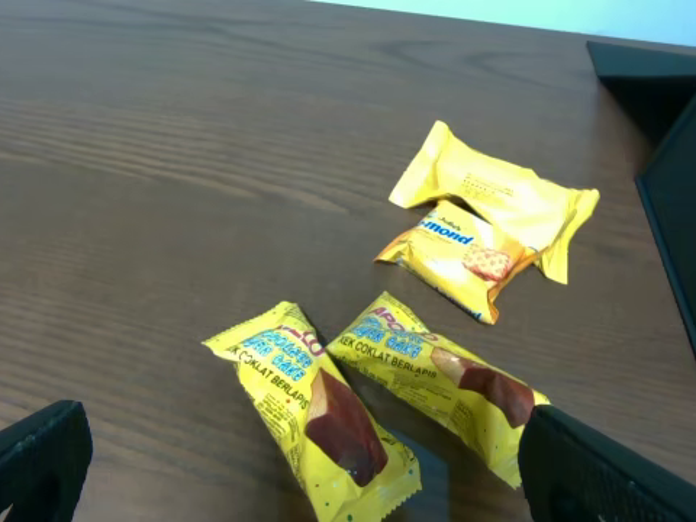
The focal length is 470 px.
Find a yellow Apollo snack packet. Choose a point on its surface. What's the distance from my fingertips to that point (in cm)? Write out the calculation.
Where the fingertips would meet: pixel (297, 428), depth ≈ 9.5 cm
Yellow Apollo snack packet: pixel (538, 209), depth ≈ 27.9 cm
Forward = object depth − fingertip depth = 27.9 − 9.5 = 18.4 cm
Right of the fingertips ≈ 14.2 cm
Down from the fingertips ≈ -6.5 cm
Distance = √(forward² + right² + down²) = √(18.4² + 14.2² + (-6.5)²) = 24.1 cm
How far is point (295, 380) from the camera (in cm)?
20.3
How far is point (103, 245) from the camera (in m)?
0.29
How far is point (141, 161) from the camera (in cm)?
34.5
